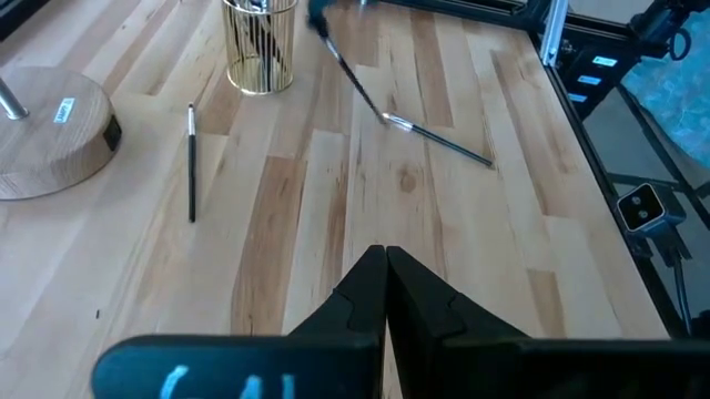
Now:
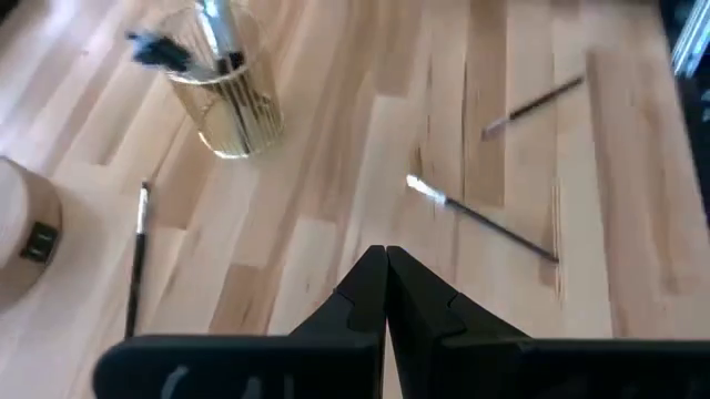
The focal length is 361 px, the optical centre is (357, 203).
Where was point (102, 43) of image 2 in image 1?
[141, 22]
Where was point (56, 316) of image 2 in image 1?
[121, 190]
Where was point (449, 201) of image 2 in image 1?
[415, 127]
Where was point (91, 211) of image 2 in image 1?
[145, 123]
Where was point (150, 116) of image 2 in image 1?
[188, 68]
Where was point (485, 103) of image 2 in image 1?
[431, 73]
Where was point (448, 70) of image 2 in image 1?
[404, 55]
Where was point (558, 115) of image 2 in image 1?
[478, 82]
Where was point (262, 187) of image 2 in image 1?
[284, 112]
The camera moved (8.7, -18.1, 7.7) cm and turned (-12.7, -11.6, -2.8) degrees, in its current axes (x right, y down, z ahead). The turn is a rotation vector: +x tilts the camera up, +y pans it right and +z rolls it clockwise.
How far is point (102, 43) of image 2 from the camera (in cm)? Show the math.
In image 1: (141, 22)
Lens distortion: small
Corrected for the turn = (141, 22) rotated by (12.7, 11.6, 2.8) degrees = (219, -77)
Disparity in y = -77 - 43 = -120 px
Pixels from centre = -77 - 203 = -280 px
Depth = (focal length * move down - pixels from centre * move ahead) / disparity = (361 * (-18.1) - (-280) * 7.7) / (-120) = (-6534.1 - (-2156)) / (-120) = -4378.1 / (-120) = 36.5 cm
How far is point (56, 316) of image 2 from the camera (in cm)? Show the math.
In image 1: (121, 190)
Lens distortion: small
Corrected for the turn = (121, 190) rotated by (12.7, 11.6, 2.8) degrees = (211, 104)
Disparity in y = 104 - 316 = -212 px
Pixels from centre = 104 - 203 = -99 px
Depth = (focal length * move down - pixels from centre * move ahead) / disparity = (361 * (-18.1) - (-99) * 7.7) / (-212) = (-6534.1 - (-762.3)) / (-212) = -5771.8 / (-212) = 27.2 cm
